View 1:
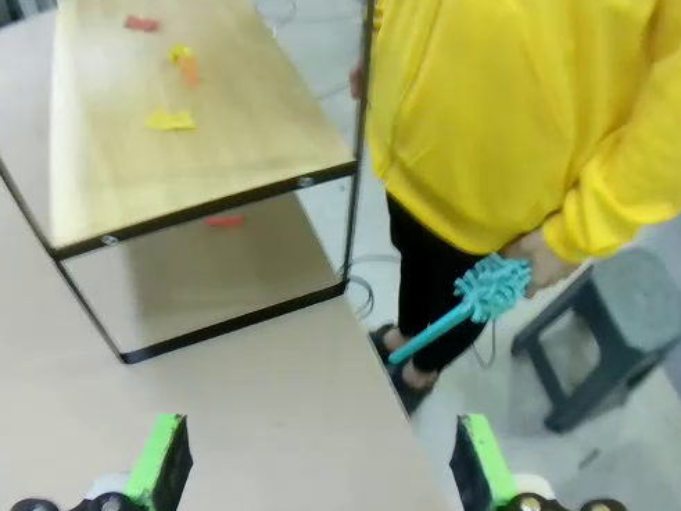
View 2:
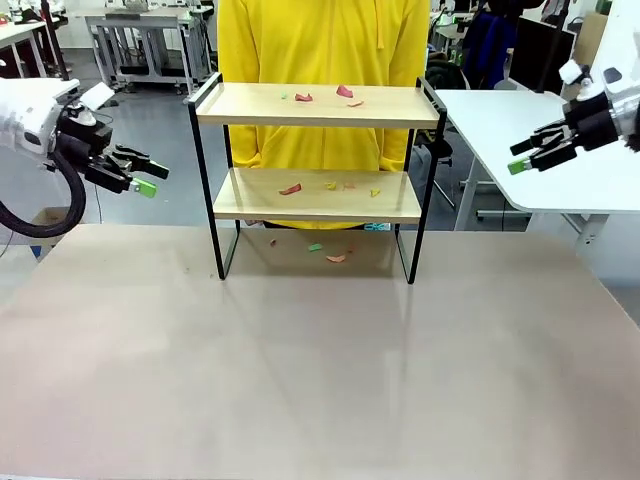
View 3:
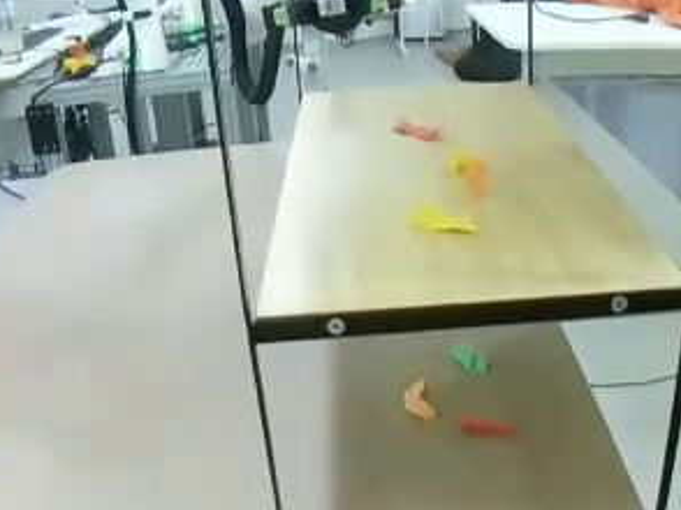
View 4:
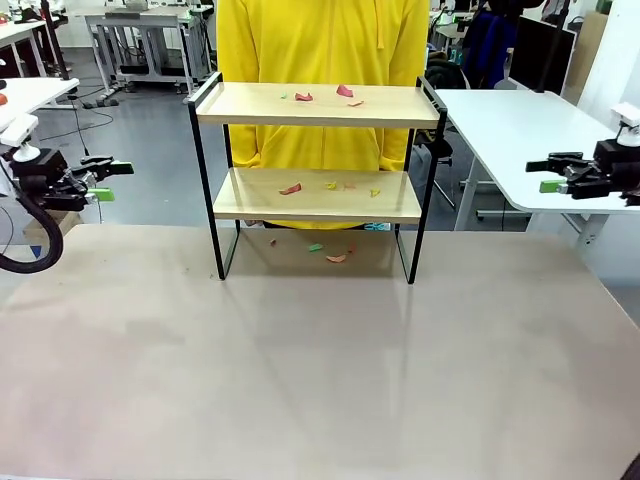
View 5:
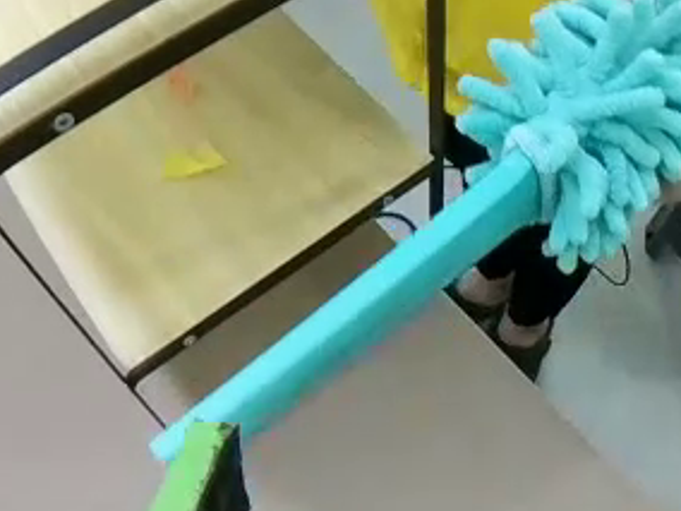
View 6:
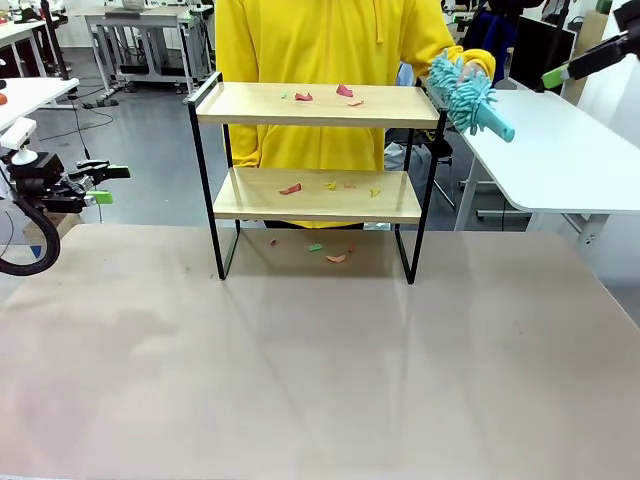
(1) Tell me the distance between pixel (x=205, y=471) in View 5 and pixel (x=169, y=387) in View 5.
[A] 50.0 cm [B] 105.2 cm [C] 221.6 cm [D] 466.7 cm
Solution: A
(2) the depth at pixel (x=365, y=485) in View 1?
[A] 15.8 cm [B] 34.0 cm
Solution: B
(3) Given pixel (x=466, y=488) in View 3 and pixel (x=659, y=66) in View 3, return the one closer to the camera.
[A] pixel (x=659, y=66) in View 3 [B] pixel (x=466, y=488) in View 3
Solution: B
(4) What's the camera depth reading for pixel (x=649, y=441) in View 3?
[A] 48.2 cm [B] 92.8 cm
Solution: A
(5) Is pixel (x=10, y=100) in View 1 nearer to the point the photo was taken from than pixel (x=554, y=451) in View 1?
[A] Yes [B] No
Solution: A
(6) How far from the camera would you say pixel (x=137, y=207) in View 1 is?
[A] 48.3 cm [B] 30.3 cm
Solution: B
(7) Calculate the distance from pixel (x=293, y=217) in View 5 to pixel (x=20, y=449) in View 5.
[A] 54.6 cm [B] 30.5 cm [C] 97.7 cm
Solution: B
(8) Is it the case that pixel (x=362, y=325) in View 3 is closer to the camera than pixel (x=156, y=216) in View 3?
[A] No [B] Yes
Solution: B
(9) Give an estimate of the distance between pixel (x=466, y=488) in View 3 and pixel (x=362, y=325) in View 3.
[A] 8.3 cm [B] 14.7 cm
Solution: B
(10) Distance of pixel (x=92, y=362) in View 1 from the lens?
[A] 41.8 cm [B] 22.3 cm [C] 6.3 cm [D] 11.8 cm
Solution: A
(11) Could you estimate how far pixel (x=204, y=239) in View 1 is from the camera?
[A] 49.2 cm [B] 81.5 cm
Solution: A
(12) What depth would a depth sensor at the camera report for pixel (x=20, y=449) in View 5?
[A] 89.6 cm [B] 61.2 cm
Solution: B
